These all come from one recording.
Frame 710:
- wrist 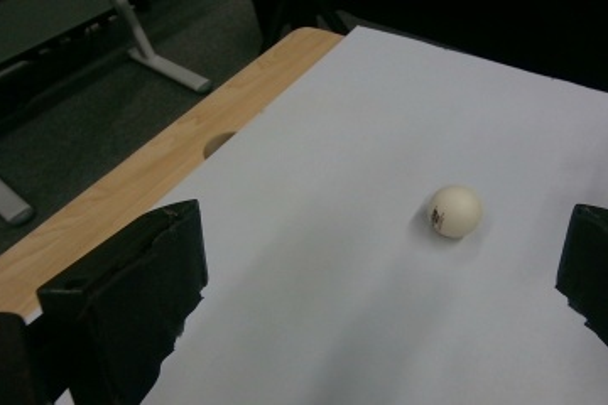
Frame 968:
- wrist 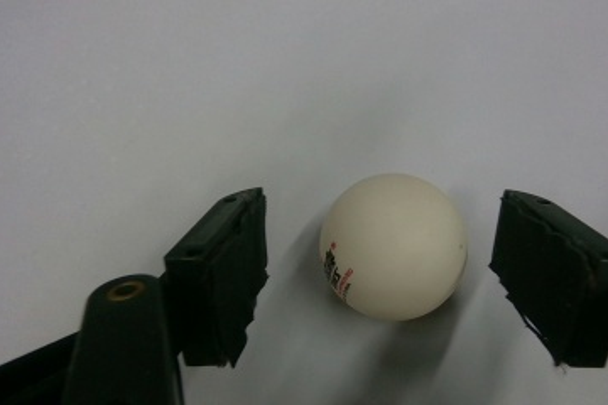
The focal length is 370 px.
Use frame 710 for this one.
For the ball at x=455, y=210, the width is 4 centimetres.
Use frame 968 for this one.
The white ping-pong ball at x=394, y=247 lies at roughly 9 centimetres from the camera.
